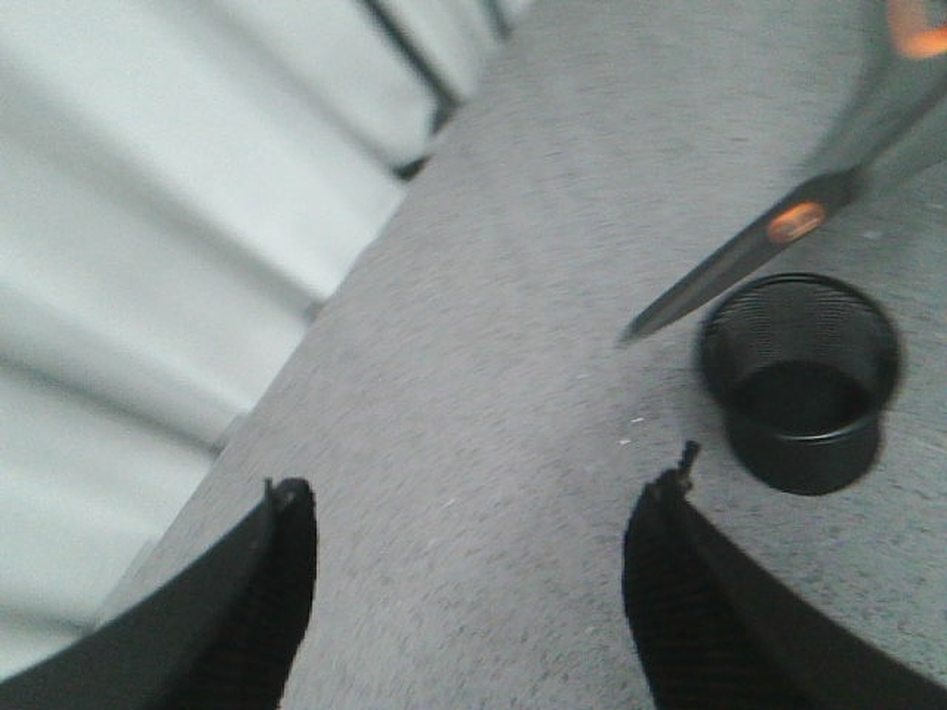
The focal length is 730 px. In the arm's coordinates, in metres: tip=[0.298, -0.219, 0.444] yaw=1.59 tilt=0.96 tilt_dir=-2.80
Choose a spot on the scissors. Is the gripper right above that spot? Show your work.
Scissors: at (890, 136)
Where the gripper would land: (713, 695)
Gap right in the image ≈ 0.094 m
Gap up in the image ≈ 0.121 m
Image right, in the arm's axes = (cos(yaw), sin(yaw)) = (cos(1.59), sin(1.59)) = (-0.019, 1.000)
Image up, in the arm's axes = (-sin(yaw), cos(yaw)) = (-1.000, -0.019)
Move = gap right · image right + gap up · image up = 0.094 · (-0.019, 1.000) + 0.121 · (-1.000, -0.019) = (-0.123, 0.092) m
New position = tip + move = (0.298, -0.219) + (-0.123, 0.092) = (0.175, -0.127) m
Length of the move = √((-0.123)² + 0.092²) = 0.154 m
Lined up (within 0.02 m)? 0.154 ≥ 0.02, so no
